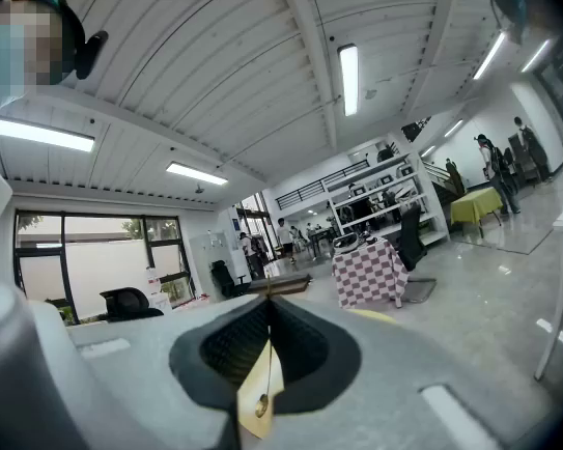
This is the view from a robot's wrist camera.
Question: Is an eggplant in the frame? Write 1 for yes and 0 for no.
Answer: 0

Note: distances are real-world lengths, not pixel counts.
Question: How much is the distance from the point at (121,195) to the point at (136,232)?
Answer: 0.95m

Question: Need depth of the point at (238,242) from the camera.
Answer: 5.19m

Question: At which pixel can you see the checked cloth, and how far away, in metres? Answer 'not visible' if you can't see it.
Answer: (371,269), 1.55m

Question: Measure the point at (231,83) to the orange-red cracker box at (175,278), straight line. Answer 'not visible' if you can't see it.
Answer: not visible

